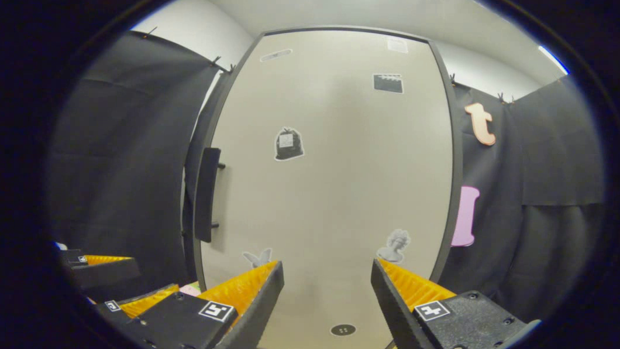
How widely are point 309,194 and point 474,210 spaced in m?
0.819

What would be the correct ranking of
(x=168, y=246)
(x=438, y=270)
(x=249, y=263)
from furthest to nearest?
(x=168, y=246) > (x=249, y=263) > (x=438, y=270)

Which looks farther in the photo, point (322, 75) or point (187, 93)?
point (187, 93)

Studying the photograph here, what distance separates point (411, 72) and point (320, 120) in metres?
0.178

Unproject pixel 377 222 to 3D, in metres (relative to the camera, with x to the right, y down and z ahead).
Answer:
(0.080, 0.064, 0.204)

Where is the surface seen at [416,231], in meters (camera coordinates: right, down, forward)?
(0.129, 0.077, 0.190)

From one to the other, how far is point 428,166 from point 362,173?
0.282 feet

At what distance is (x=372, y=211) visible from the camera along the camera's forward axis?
0.682ft

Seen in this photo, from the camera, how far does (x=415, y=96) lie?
21.7cm

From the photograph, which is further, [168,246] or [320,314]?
[168,246]

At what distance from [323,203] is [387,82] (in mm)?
220

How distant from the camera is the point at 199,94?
1.032 meters

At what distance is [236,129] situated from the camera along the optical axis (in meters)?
0.281

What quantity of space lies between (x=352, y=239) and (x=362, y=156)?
116 mm

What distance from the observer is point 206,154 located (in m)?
0.244

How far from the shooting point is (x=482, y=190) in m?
0.570

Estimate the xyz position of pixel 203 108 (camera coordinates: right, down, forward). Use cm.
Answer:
(-74.4, -53.6, 108.0)

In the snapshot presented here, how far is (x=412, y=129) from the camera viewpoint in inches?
8.32

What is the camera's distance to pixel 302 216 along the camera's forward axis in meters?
0.228

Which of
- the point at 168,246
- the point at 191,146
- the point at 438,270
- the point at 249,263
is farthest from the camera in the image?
the point at 191,146

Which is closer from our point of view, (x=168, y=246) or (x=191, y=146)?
(x=168, y=246)

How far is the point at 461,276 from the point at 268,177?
113.8 centimetres

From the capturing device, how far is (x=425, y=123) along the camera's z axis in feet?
0.681
